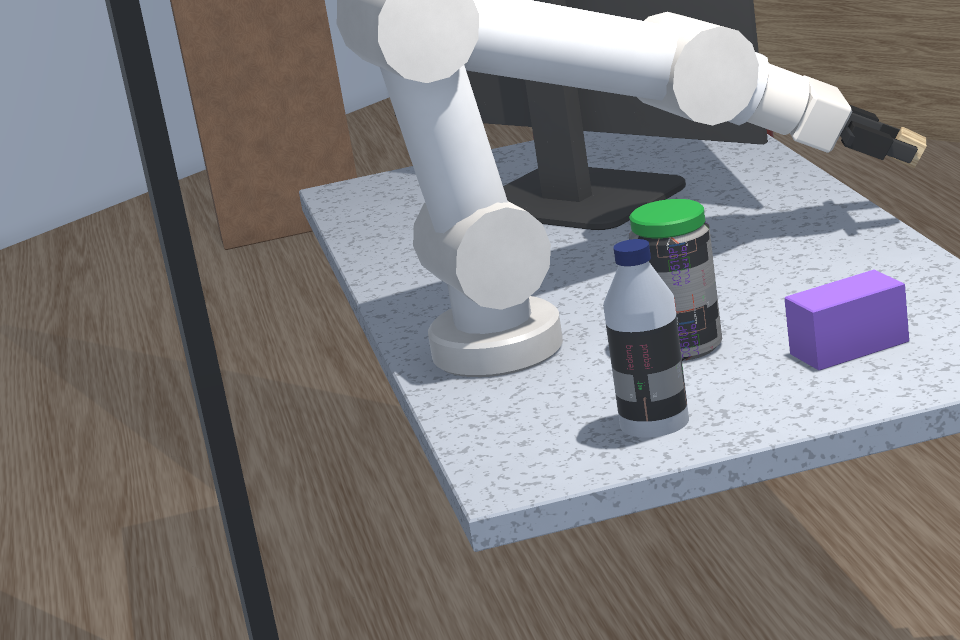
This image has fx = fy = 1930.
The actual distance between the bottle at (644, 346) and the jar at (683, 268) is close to 16 centimeters.
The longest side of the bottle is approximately 17 centimeters.
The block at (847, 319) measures 7 centimeters across.
